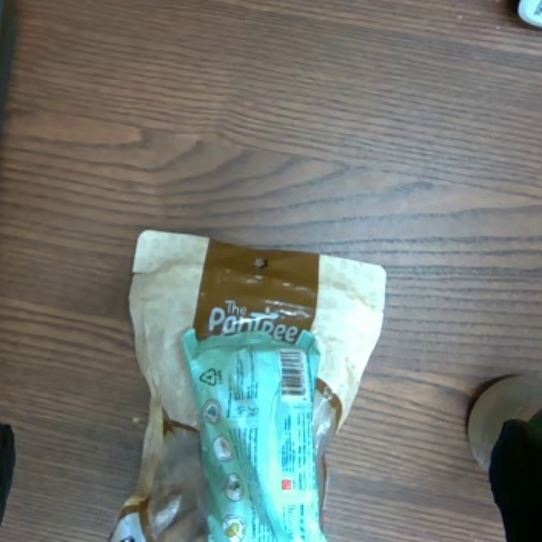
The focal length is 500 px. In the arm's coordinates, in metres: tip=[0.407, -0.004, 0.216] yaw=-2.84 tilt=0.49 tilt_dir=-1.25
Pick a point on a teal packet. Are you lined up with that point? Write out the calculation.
Teal packet: at (253, 371)
Where the gripper would land: (246, 339)
Gap right in the image ≈ 0.004 m
Gap up in the image ≈ -0.016 m
Image right, in the arm's axes = (cos(yaw), sin(yaw)) = (cos(-2.84), sin(-2.84)) = (-0.955, -0.297)
Image up, in the arm's axes = (-sin(yaw), cos(yaw)) = (0.297, -0.955)
Move = gap right × image right + gap up × image up = 0.004 × (-0.955, -0.297) + (-0.016) × (0.297, -0.955) = (-0.009, 0.014) m
Goal = tip + move = (0.407, -0.004) + (-0.009, 0.014) = (0.398, 0.010) m
Length of the move = √((-0.009)² + 0.014²) = 0.017 m
Lined up (within 0.02 m)? 0.017 < 0.02, so yes
